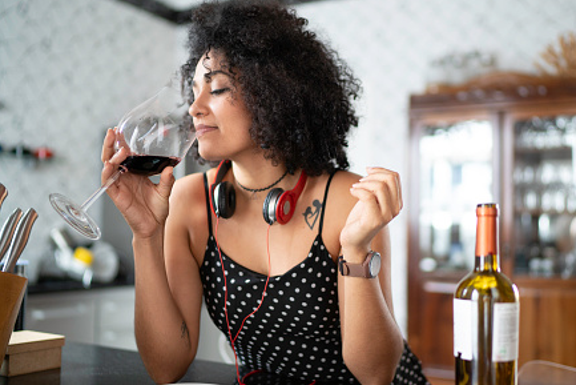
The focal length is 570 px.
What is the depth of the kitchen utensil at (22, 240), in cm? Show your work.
Endpoints: (32, 208), (6, 272)
True span: about 10.9 cm
Apparent span = sqrt((32 - 6)^2 + (272 - 208)^2) = 69 px
Distance from the camera = focal length * true span / apparent span = 570 * 10.9 / 69 = 90.0 cm
